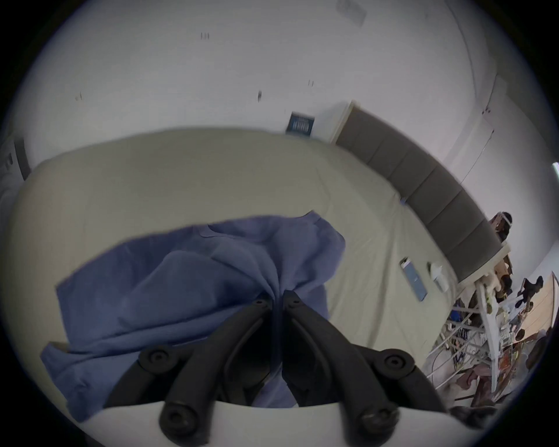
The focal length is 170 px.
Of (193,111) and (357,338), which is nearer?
(357,338)

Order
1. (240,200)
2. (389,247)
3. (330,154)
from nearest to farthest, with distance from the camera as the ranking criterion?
(240,200) < (389,247) < (330,154)

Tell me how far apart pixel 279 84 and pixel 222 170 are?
2.108 ft

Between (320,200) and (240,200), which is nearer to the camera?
(240,200)

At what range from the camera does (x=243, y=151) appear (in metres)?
0.531

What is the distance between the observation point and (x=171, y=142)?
1.517ft

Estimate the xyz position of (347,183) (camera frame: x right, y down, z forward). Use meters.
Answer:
(0.259, -0.156, 0.590)

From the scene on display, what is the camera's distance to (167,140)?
46.6 centimetres

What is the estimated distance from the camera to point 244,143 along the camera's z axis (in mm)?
588

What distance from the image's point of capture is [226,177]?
403 millimetres

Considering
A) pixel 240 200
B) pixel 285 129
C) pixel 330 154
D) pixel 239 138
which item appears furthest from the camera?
pixel 285 129

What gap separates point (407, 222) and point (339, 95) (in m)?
0.867

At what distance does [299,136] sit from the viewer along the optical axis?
875 mm

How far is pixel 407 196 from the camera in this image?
627 mm

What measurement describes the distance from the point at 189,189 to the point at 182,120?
0.557 meters

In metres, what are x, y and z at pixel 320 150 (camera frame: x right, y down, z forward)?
(0.203, -0.368, 0.760)

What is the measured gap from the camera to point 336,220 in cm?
42.1

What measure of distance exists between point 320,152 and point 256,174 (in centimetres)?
45.1

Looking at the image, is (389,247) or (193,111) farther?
(193,111)

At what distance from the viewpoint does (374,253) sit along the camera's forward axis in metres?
0.387

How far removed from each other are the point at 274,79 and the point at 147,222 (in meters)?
0.853

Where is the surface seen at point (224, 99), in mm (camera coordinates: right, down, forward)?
(-270, -602, 622)

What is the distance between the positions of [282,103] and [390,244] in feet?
2.823
